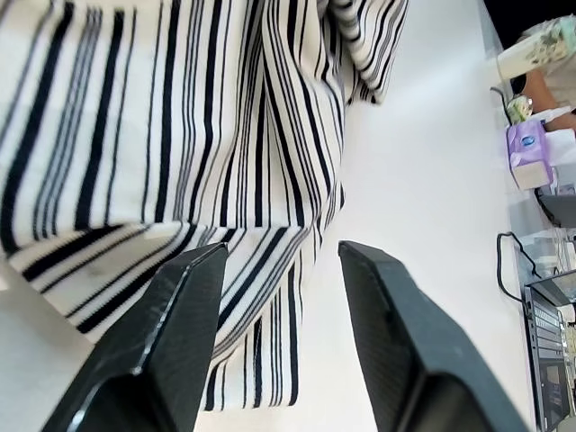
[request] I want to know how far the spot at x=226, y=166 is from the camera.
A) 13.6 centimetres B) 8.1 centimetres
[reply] A
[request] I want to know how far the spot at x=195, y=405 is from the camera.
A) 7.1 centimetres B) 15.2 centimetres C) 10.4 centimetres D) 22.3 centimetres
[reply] A
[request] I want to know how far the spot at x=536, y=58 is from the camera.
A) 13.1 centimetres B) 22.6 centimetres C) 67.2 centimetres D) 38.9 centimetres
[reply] C
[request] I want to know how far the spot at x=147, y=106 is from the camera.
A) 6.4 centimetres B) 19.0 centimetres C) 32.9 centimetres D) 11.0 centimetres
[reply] D
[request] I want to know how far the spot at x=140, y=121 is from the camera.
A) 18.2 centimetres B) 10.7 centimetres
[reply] B
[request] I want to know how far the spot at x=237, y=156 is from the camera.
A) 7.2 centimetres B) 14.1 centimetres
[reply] B
